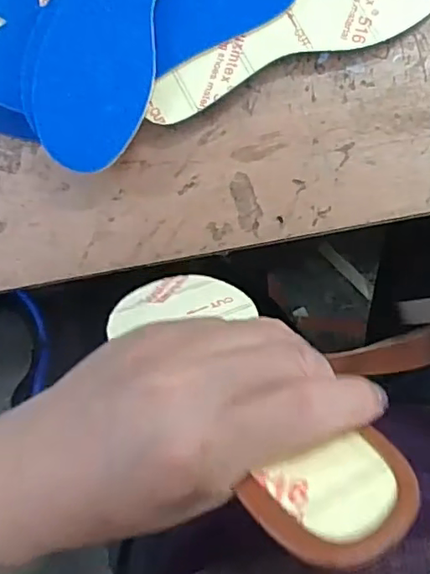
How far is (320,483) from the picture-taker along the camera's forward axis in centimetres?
19.3

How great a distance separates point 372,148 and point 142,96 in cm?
15.2

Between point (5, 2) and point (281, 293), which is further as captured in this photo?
point (281, 293)

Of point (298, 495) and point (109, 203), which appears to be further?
point (109, 203)

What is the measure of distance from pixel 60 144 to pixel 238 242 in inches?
4.93

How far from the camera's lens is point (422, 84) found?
34.9 cm

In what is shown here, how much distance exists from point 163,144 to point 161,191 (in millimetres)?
32

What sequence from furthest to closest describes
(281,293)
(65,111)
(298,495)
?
(281,293) > (65,111) > (298,495)

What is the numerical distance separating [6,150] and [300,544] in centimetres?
34.1

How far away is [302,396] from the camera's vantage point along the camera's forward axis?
189mm

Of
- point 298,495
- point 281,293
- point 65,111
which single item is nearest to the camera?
point 298,495

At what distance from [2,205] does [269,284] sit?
70.0 cm

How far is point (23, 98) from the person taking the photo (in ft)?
1.24

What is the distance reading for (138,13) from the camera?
1.204 feet

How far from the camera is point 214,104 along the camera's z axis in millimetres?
374

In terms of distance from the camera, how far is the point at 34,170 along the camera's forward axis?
0.41 meters

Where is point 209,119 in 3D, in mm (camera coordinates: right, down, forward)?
(-2, -114, 384)

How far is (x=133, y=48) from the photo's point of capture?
368 mm

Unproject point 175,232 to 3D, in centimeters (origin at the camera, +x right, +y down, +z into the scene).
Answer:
(-2.4, -3.7, 38.6)

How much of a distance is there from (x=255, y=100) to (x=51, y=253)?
0.559 feet

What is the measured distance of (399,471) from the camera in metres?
0.19

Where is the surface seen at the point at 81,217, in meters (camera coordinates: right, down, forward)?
(-0.087, -0.049, 0.401)

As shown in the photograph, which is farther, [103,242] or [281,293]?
[281,293]
